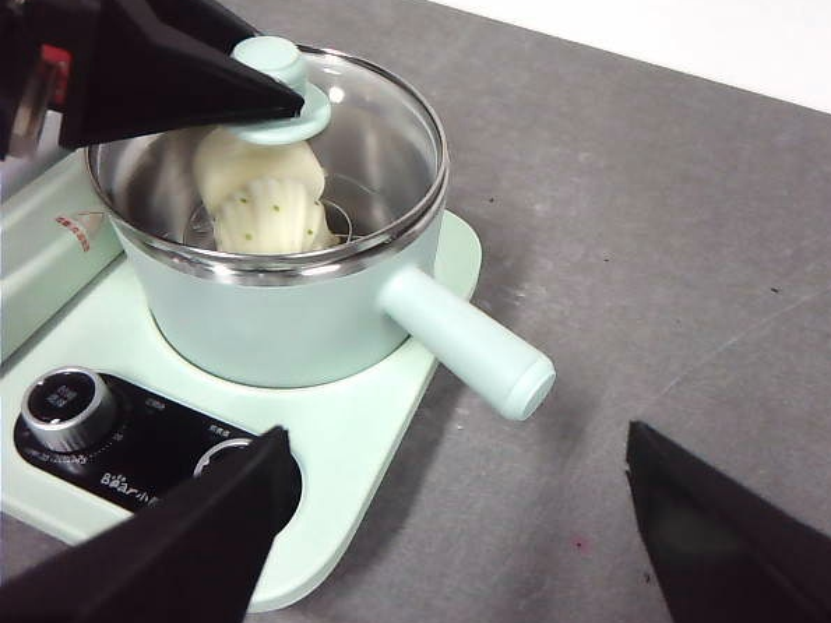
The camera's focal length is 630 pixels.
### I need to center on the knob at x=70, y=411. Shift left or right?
left

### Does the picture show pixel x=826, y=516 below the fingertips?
yes

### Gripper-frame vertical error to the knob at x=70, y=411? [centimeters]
7.2 centimeters down

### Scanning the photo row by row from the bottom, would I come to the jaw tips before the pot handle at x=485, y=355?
yes

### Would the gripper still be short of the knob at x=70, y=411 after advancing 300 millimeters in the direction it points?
no

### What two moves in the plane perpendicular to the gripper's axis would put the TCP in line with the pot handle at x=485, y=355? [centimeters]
1.1 centimeters to the right and 4.5 centimeters down

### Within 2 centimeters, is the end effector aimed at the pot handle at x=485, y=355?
no

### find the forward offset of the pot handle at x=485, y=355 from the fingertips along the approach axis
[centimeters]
~12.9 centimeters

